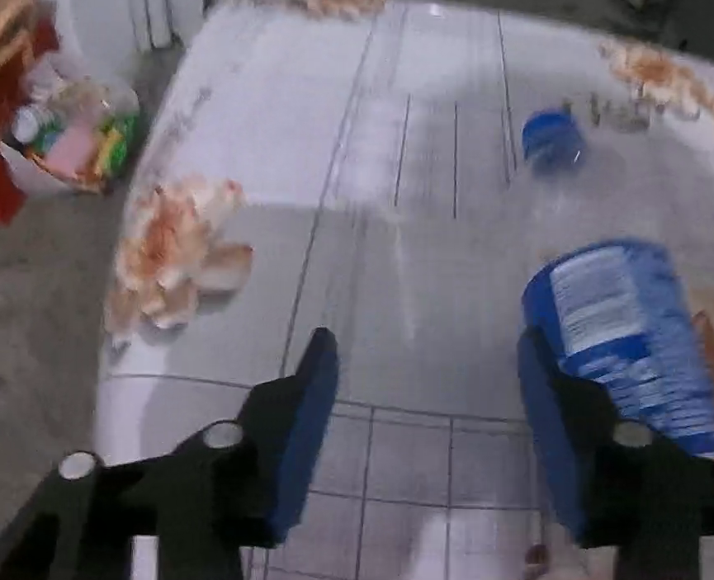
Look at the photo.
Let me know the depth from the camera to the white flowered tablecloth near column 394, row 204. 26.0 cm
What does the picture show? A gripper with two dark fingers is over a white, flower-patterned table surface that has a blue can-like container and a blue-capped clear object on it.
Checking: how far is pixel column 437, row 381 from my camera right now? 20.5 cm
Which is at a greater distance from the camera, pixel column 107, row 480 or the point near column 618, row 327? the point near column 618, row 327
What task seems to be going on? Possibly picking up the blue container
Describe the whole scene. A gripper with two black and blue fingers reaches over a white surface with dark lines and orange-brown flowers. A blue cylindrical container with a white panel lies on the right, with a blue cap on what looks like a clear bottle farther back. At the upper left, a bag or bin of colorful items sits on the grey floor.
